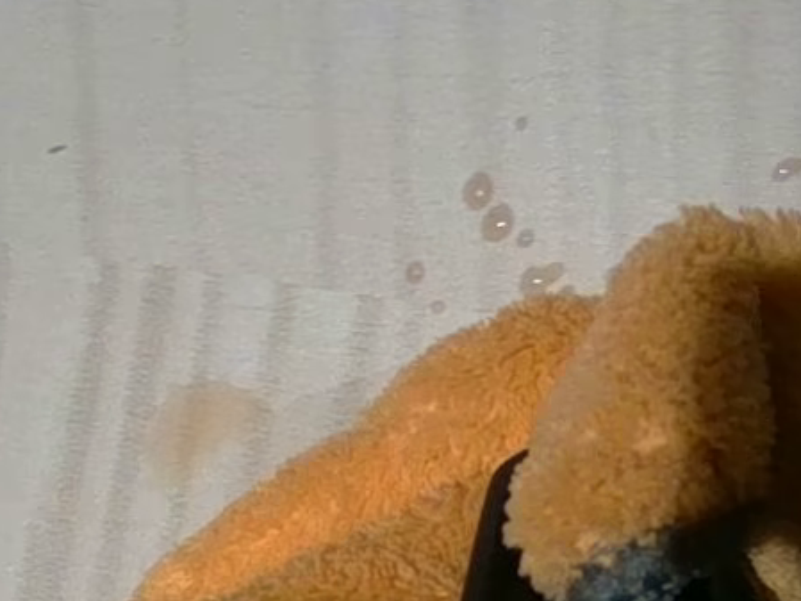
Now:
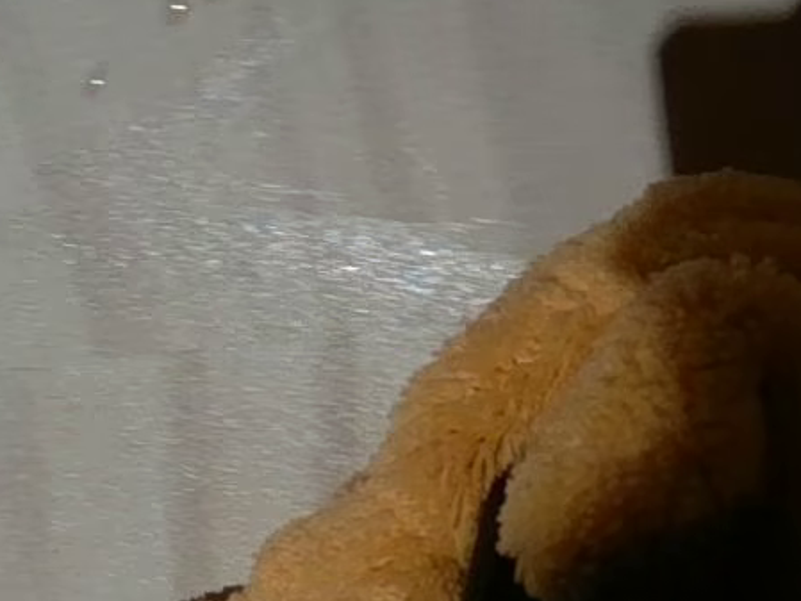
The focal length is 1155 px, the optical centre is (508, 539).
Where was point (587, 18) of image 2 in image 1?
out of view
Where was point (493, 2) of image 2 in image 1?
out of view
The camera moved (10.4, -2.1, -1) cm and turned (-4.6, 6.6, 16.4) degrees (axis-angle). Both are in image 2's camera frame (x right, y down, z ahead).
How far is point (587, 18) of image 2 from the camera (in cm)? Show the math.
Same point in image 1: out of view, so can't triangulate
Depth: about 12.4 cm
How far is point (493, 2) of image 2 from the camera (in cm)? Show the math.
Same point in image 1: out of view, so can't triangulate
Depth: about 12.5 cm
